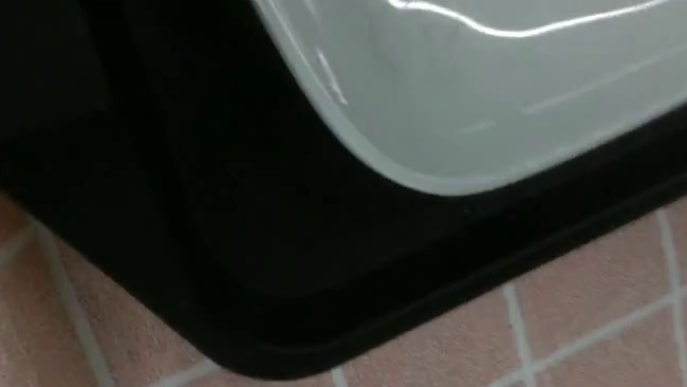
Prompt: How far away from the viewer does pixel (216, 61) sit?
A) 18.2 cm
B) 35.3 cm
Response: A) 18.2 cm

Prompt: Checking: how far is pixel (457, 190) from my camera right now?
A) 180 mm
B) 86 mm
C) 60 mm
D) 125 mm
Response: A) 180 mm

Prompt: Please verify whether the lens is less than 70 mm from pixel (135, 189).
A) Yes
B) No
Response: B) No

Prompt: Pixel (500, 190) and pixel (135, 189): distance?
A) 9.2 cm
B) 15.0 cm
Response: A) 9.2 cm

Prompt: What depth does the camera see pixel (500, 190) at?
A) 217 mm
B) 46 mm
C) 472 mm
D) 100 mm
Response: A) 217 mm

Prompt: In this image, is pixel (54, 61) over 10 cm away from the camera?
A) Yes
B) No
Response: A) Yes

